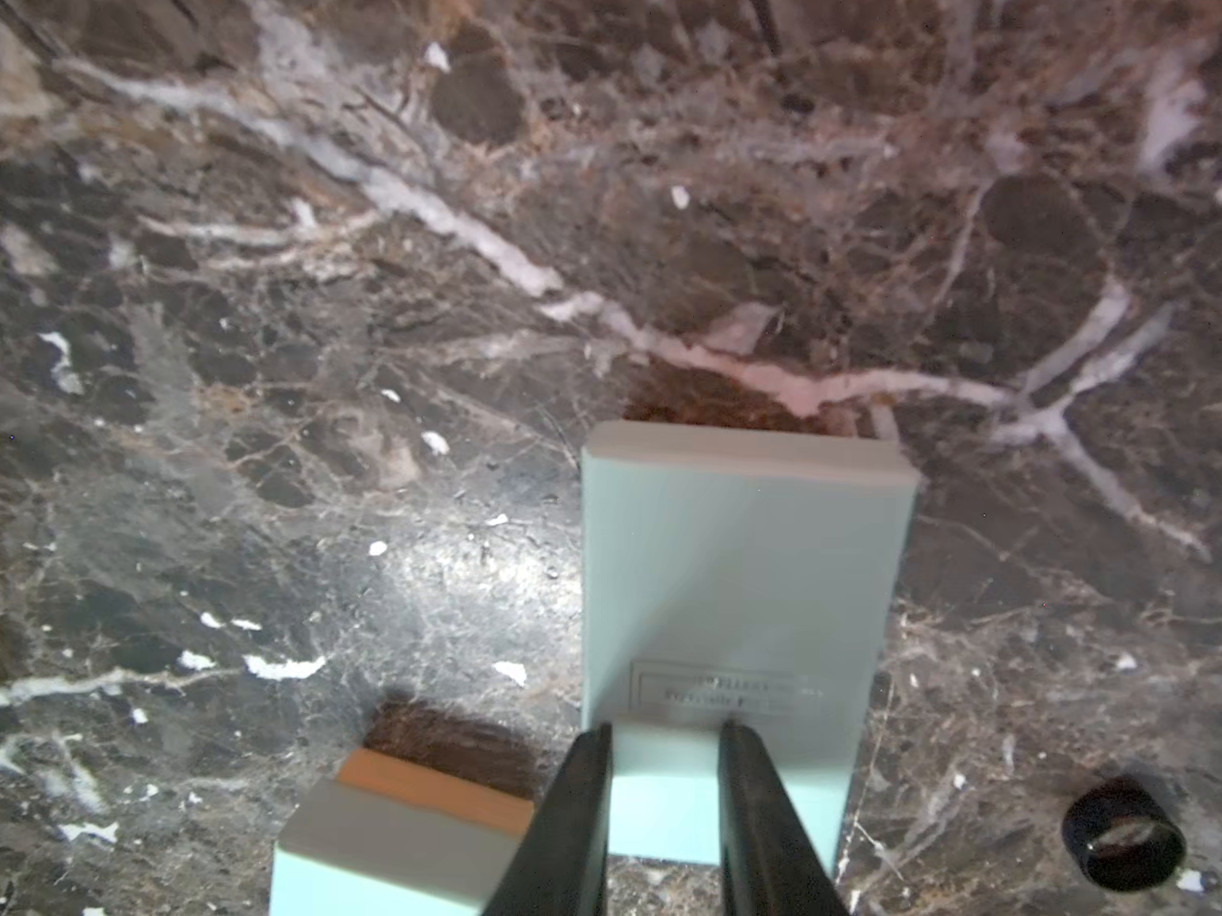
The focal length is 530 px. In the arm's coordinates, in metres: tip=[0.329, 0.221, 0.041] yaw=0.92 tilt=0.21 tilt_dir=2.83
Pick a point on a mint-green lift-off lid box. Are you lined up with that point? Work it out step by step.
Mint-green lift-off lid box: at (744, 531)
Spot straight below the gripper: (663, 757)
Offset right in the picture ≈ 0.012 m
Offset up in the picture ≈ 0.042 m
Picture right, in the arm's axes = (cos(yaw), sin(yaw)) = (cos(0.92), sin(0.92)) = (0.606, 0.796)
Picture up, in the arm's axes = (-sin(yaw), cos(yaw)) = (-0.796, 0.606)
Move = offset right · picture right + offset up · picture up = 0.012 · (0.606, 0.796) + 0.042 · (-0.796, 0.606) = (-0.026, 0.035) m
Goal = tip + move = (0.329, 0.221) + (-0.026, 0.035) = (0.303, 0.256) m
Distance to move = √((-0.026)² + 0.035²) = 0.044 m
Lined up (within 0.02 m)? 0.044 ≥ 0.02, so no
